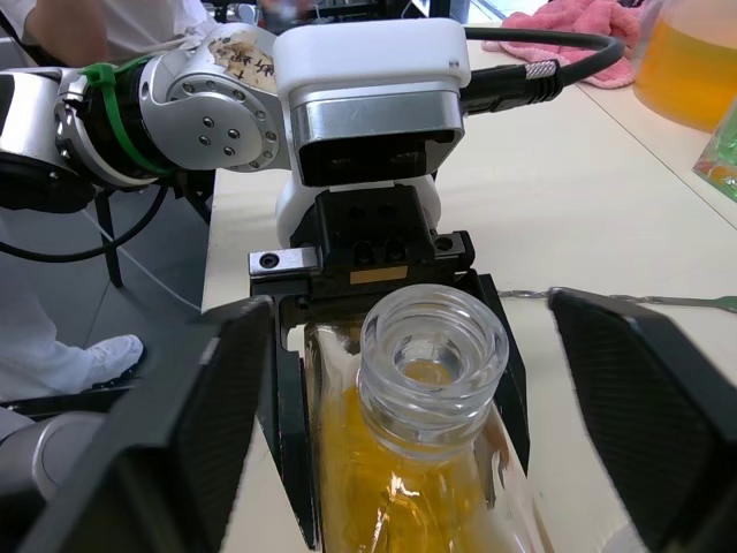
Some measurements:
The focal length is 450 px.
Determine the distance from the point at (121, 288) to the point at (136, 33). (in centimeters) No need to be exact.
73 centimeters
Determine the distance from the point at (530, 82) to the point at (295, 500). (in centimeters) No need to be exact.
13 centimeters
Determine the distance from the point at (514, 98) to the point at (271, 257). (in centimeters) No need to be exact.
9 centimeters
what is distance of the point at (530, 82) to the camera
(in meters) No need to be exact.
0.13 meters
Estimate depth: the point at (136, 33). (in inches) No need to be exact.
35 inches
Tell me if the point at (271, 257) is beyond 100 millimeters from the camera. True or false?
true
